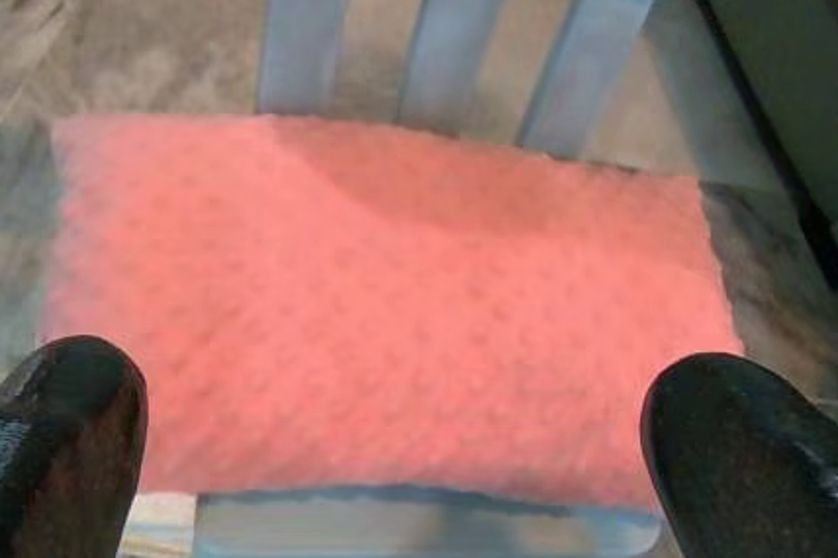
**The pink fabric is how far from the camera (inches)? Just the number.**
16.0

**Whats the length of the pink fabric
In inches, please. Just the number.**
15.0

